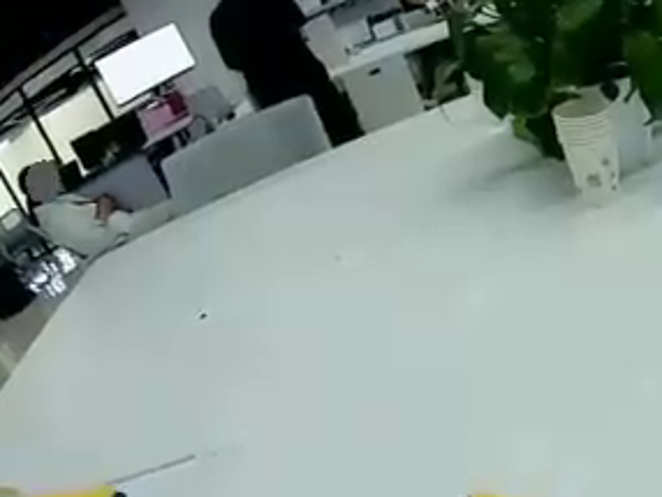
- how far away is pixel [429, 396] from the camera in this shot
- 36.6 centimeters
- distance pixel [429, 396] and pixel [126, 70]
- 309.3 centimeters
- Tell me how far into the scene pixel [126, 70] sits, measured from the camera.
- 281.9 centimeters
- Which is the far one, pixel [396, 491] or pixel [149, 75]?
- pixel [149, 75]
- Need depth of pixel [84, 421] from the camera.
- 51.1 centimeters
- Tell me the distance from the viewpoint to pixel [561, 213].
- 50.0 centimeters
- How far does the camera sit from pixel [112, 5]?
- 420.2 centimeters
